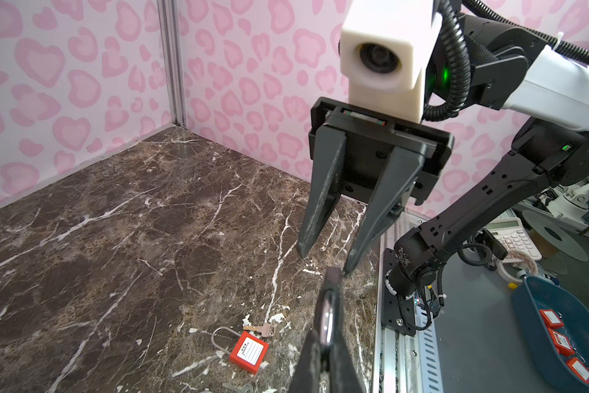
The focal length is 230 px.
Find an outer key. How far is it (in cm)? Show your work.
Pixel: (267, 330)
Edges: (244, 329), (274, 329)
Apparent size = 274 − 244 = 30 px
Real size ≈ 5.0 cm
Distance = focal length × real size ÷ apparent size = 230 × 5.0 ÷ 30 = 38.3 cm
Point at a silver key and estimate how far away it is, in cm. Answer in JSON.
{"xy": [246, 390], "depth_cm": 33.5}
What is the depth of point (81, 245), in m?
0.409
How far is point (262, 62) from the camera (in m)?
0.651
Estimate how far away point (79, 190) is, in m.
0.482
